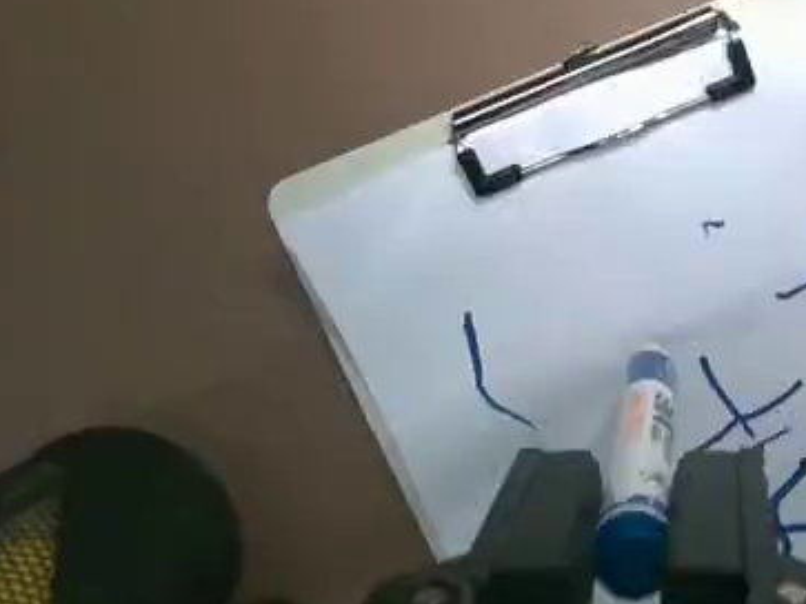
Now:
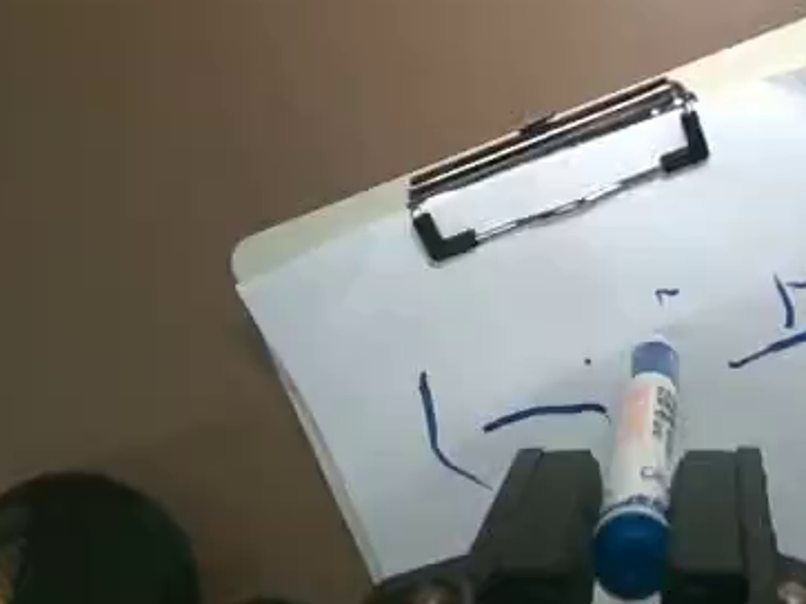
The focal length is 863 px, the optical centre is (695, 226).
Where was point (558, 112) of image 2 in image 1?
[602, 43]
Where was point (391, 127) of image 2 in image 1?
[431, 62]
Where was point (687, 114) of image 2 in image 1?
[732, 42]
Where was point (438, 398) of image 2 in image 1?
[482, 337]
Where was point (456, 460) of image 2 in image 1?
[501, 400]
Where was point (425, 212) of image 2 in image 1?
[468, 147]
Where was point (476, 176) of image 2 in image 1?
[519, 109]
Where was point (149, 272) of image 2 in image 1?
[183, 216]
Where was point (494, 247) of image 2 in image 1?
[539, 181]
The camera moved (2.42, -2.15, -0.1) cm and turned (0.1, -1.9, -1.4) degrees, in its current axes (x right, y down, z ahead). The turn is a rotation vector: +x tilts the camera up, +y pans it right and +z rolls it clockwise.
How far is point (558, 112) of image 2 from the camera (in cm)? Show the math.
In image 1: (602, 43)
Lens distortion: small
With the camera's turn undone = (602, 43) rotated by (-0.1, 1.9, 1.4) degrees = (635, 43)
Parallax in x = 635 − 558 = 77 px
Pixels from centre = 635 − 695 = -60 px
Depth = (focal length × move right − pixels from centre × move ahead) / parallax = (863 × 2.42 − (-60) × (-0.1)) / 77 = (2088.46 − 6) / 77 = 2082.46 / 77 = 27.0 cm
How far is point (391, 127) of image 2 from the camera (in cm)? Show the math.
In image 1: (431, 62)
Lens distortion: small
With the camera's turn undone = (431, 62) rotated by (-0.1, 1.9, 1.4) degrees = (466, 59)
Parallax in x = 466 − 391 = 75 px
Pixels from centre = 466 − 695 = -229 px
Depth = (focal length × move right − pixels from centre × move ahead) / parallax = (863 × 2.42 − (-229) × (-0.1)) / 75 = (2088.46 − 22.9) / 75 = 2065.56 / 75 = 27.5 cm
